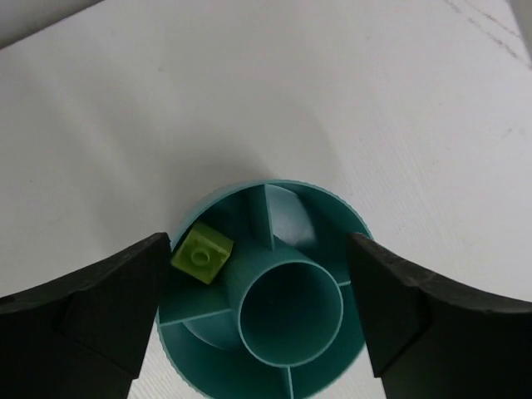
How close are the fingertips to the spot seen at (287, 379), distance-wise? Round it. 0.12 metres
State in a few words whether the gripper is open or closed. Open
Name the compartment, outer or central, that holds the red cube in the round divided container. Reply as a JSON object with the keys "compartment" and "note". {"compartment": "outer", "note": "The cube is green, not red."}
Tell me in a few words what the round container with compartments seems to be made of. Plastic, by the look of it
